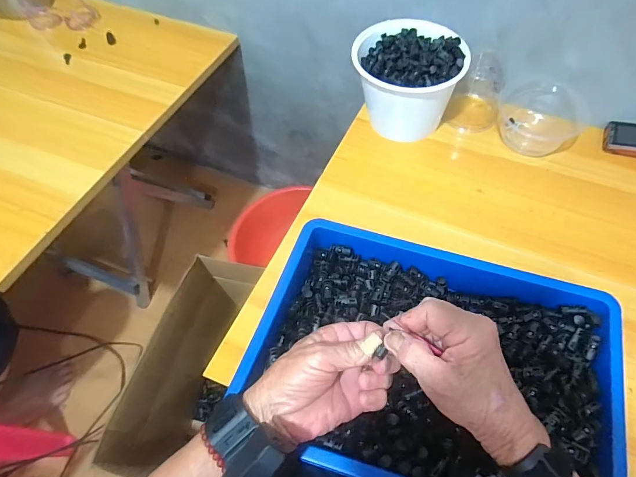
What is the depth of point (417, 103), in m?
0.55
